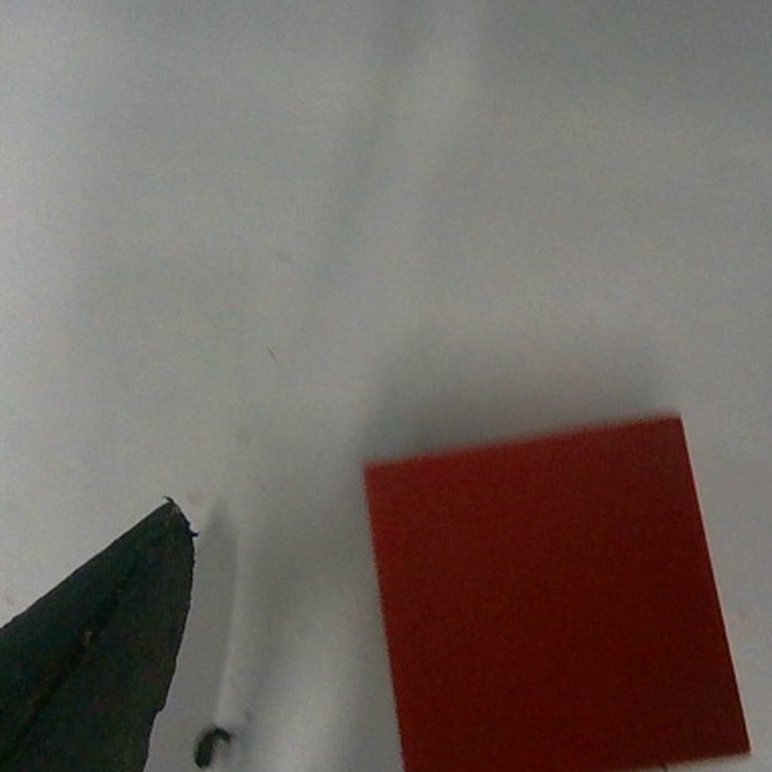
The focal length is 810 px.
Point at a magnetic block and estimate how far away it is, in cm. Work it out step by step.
Pixel: (554, 604)
Endpoints: (386, 631), (715, 584)
Size in pixels = √((715 − 386)² + (631 − 584)²) = 332 px
True size ≈ 3.5 cm
Depth = focal length × true size / size in pixels = 810 × 3.5 / 332 = 8.5 cm
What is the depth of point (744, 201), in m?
0.127
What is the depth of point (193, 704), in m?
0.118
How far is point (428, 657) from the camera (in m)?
0.085
